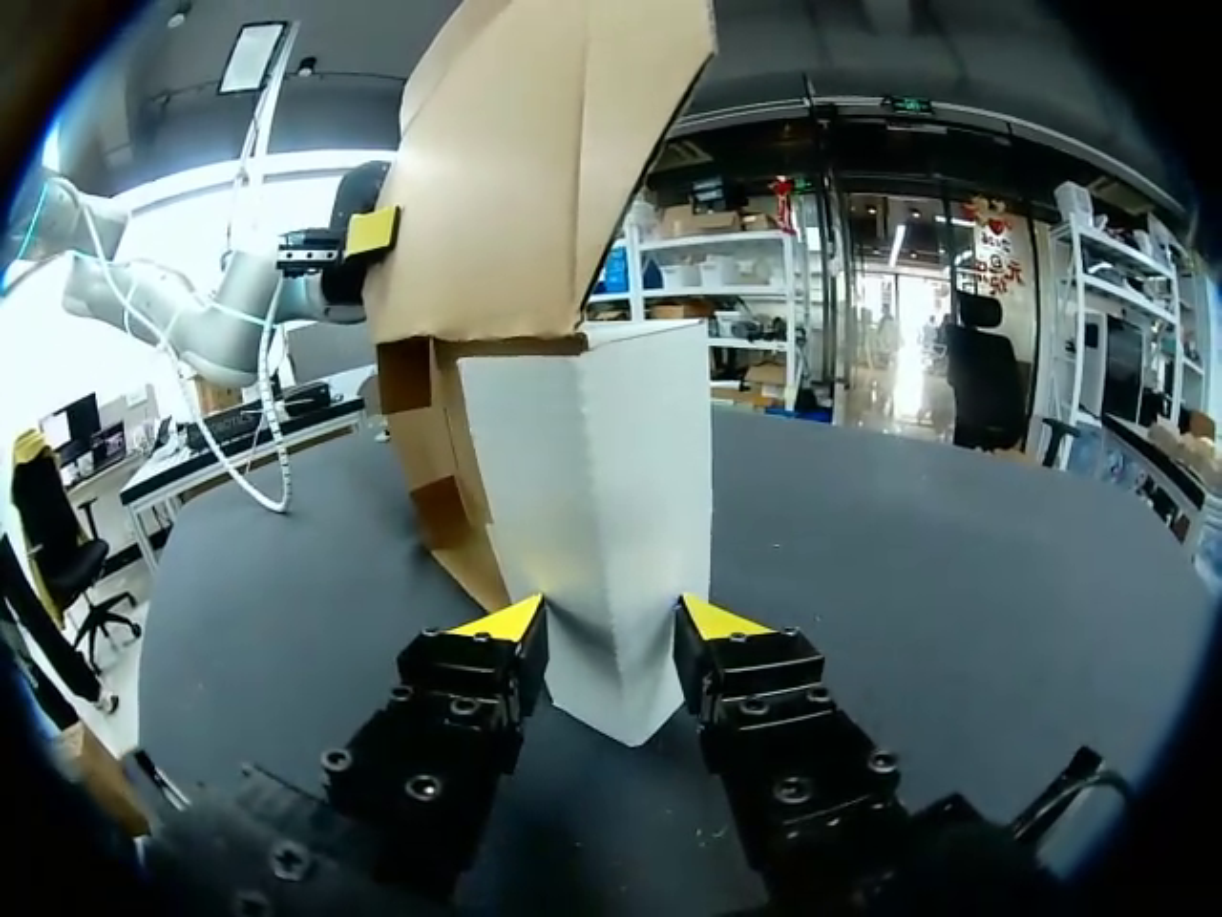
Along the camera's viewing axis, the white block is 78 millimetres out.
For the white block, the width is 61 millimetres.
